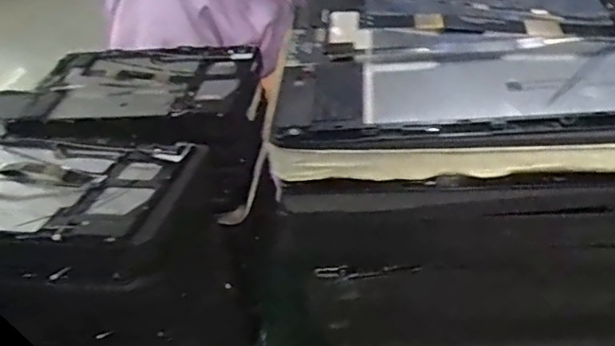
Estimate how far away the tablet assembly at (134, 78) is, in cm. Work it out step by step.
Opposite edges: (38, 84), (258, 83)
Real span: about 24.4 cm
Span in pixels = sqrt((258 - 38)^2 + (84 - 83)^2) = 220 px
Focal length: about 580 px
Distance from the camera = focal length * real span / span in pixels = 580 * 24.4 / 220 = 64.3 cm
